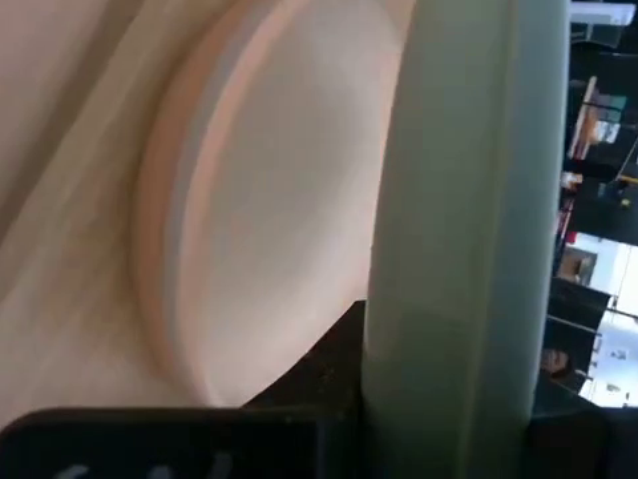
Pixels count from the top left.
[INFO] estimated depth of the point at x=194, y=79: 4 inches
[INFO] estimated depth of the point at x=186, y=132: 4 inches
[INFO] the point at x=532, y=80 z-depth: 2 inches
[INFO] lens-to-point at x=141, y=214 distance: 5 inches
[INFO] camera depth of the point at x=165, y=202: 4 inches
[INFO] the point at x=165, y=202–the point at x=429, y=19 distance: 3 inches
